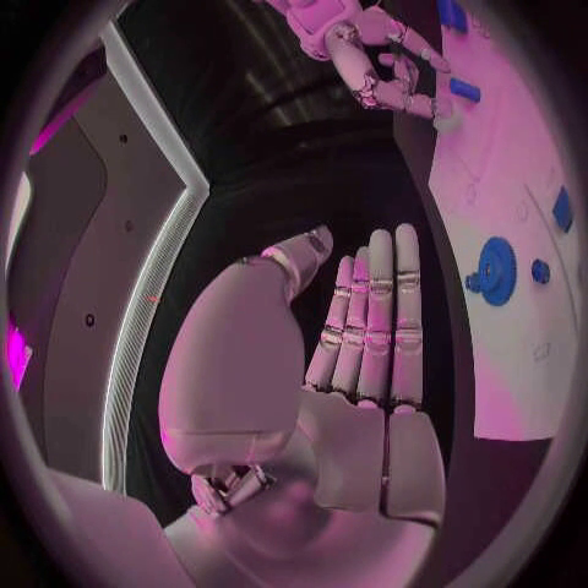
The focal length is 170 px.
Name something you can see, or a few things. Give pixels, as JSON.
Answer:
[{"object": "disc", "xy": [494, 271]}]

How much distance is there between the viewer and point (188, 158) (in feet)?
4.441

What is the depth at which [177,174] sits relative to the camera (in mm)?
1301
